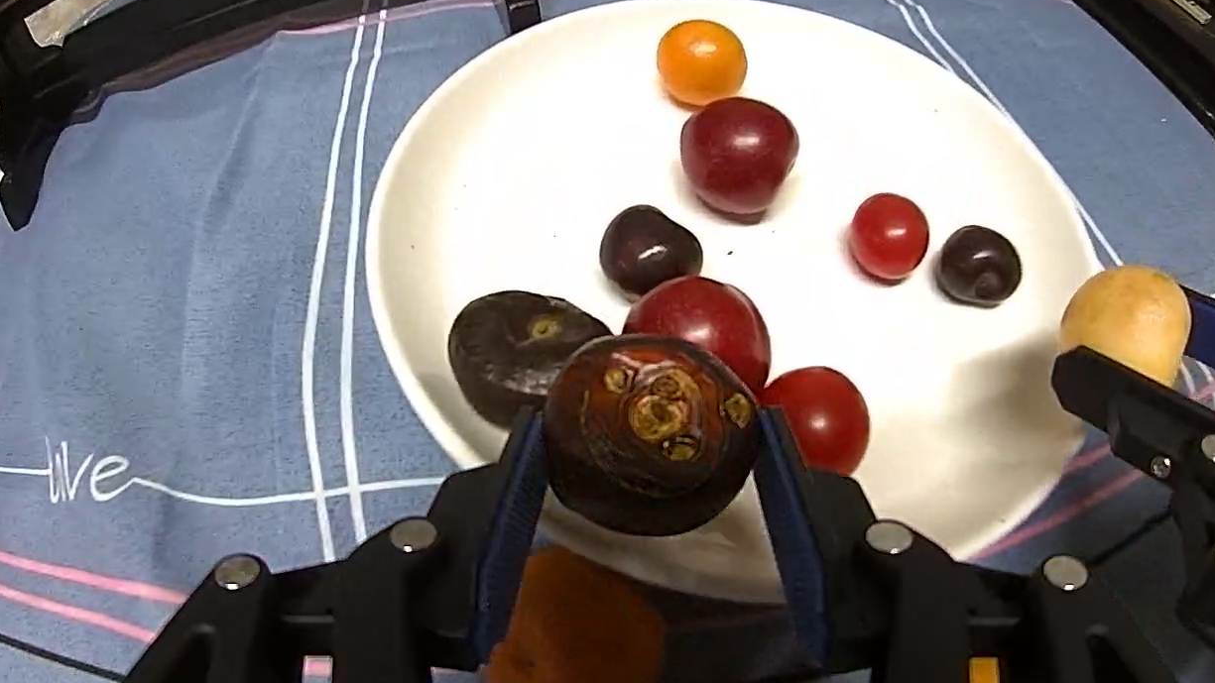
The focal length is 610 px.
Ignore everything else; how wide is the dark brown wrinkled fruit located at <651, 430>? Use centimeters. approx. 4.0 cm
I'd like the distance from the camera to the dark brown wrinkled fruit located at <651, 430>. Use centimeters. approx. 10.7 cm
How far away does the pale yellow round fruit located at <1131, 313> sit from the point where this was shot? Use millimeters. approx. 111 mm
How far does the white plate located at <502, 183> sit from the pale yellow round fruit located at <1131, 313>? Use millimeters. approx. 204 mm
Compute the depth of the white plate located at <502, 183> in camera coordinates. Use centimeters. approx. 21.9 cm
